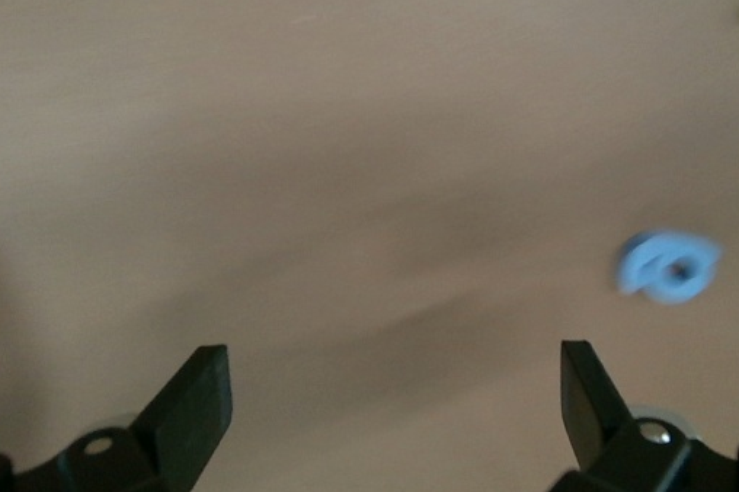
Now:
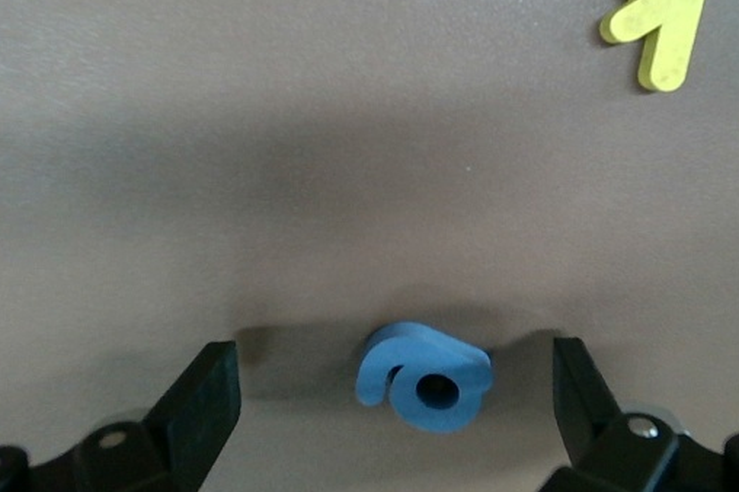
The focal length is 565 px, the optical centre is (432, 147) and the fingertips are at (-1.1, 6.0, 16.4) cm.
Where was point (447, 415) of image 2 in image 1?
[691, 282]
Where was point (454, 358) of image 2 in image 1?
[691, 244]
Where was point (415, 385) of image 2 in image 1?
[664, 269]
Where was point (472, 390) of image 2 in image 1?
[706, 263]
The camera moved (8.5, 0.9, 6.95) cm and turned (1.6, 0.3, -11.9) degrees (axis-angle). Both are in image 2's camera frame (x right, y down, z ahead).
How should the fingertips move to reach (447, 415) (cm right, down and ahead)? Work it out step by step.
Same point in image 1: (691, 282)
Lens distortion: small
Without the rotation = (691, 282) rotated by (-1.6, -0.3, 11.9) degrees = (654, 349)
Shift in x = 654 - 447 = 207 px
Pixels from centre = 654 - 432 = 222 px
Depth = (focal length * move right - pixels from centre * move ahead) / shift = (565 * 8.5 - 222 * 6.95) / 207 = (4802.5 - 1542.9) / 207 = 3259.6 / 207 = 15.7 cm
Right of the camera = (x - centre x) * depth / focal length = (447 - 432) * 15.7 / 565 = 0.4 cm
Down from the camera = (y - centre y) * depth / focal length = (415 - 147) * 15.7 / 565 = 7.4 cm
Offset = (right, down, depth) - fingertips = (0.4, 7.4, 15.7) - (-1.1, 6.0, 16.4) = (1.5, 1.4, -0.7) cm
Between the fingers? maybe
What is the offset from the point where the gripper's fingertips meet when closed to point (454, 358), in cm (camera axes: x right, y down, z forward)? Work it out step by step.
Same point in image 1: (691, 244)
Lens distortion: small
Without the rotation = (691, 244) rotated by (-1.6, -0.3, 11.9) degrees = (662, 311)
Shift in x = 662 - 454 = 208 px
Pixels from centre = 662 - 432 = 230 px
Depth = (focal length * move right - pixels from centre * move ahead) / shift = (565 * 8.5 - 230 * 6.95) / 208 = (4802.5 - 1598.5) / 208 = 3204 / 208 = 15.4 cm
Right of the camera = (x - centre x) * depth / focal length = (454 - 432) * 15.4 / 565 = 0.6 cm
Down from the camera = (y - centre y) * depth / focal length = (358 - 147) * 15.4 / 565 = 5.8 cm
Offset = (right, down, depth) - fingertips = (0.6, 5.8, 15.4) - (-1.1, 6.0, 16.4) = (1.7, -0.2, -1.0) cm
Between the fingers? yes
